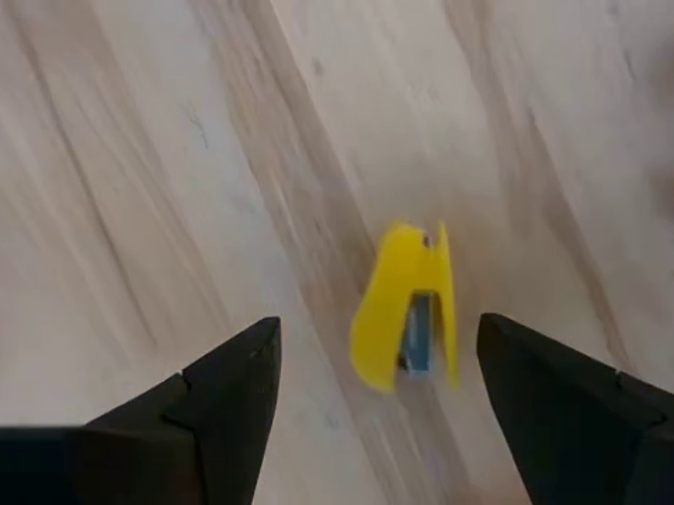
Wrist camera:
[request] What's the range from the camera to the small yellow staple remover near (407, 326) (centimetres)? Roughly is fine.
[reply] approx. 10 cm
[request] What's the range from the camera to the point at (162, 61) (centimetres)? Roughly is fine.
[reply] approx. 12 cm
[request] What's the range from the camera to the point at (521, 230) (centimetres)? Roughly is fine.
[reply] approx. 11 cm
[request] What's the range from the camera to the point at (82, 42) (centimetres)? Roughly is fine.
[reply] approx. 13 cm
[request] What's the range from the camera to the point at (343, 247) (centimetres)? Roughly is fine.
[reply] approx. 12 cm
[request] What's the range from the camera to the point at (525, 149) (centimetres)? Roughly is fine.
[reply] approx. 11 cm
